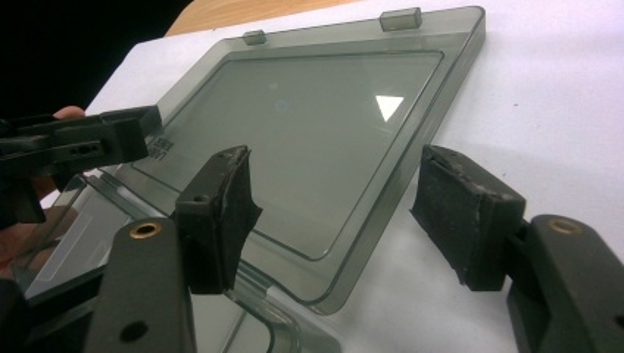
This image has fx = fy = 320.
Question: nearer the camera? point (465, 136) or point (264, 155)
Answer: point (465, 136)

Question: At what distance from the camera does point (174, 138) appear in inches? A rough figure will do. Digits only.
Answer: 9

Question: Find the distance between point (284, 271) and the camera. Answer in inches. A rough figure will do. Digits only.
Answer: 5

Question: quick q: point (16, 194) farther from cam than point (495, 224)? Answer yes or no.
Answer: yes

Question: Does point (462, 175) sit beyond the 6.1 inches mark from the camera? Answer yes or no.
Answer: no

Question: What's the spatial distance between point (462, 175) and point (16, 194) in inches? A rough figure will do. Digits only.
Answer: 8

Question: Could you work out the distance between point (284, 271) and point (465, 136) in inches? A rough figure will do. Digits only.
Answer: 4

